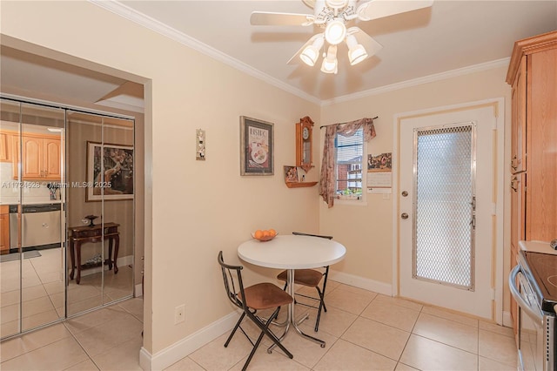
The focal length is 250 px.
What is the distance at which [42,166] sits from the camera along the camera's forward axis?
2.44m

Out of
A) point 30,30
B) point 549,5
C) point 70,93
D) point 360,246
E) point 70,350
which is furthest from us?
point 360,246

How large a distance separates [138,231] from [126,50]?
221 centimetres

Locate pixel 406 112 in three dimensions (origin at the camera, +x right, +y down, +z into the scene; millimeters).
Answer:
(1474, -835, 2898)

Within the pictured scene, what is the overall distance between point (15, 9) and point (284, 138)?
227cm

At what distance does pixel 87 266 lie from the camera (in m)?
2.92

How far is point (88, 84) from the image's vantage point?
2.40 m

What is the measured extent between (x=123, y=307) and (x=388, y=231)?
317 cm

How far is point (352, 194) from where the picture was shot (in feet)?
10.9

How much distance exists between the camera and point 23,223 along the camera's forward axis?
2.35m

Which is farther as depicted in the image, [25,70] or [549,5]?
[25,70]

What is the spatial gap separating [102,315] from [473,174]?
13.4 ft

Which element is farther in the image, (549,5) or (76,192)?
(76,192)

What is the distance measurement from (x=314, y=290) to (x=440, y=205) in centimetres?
178

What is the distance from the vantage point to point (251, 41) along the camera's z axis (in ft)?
6.84

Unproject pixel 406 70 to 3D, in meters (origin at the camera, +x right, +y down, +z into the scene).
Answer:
(1.31, -1.18, 2.58)

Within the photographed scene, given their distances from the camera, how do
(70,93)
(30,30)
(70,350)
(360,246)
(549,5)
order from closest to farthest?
(30,30) < (549,5) < (70,350) < (70,93) < (360,246)

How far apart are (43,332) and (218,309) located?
1660 millimetres

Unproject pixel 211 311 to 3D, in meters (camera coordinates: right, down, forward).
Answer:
(-0.60, 1.11, 2.23)

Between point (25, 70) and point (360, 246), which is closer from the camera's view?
point (25, 70)

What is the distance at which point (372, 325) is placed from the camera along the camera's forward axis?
95.3 inches

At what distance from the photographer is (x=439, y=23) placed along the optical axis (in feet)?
5.98

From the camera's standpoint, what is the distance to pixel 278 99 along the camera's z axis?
2.94m
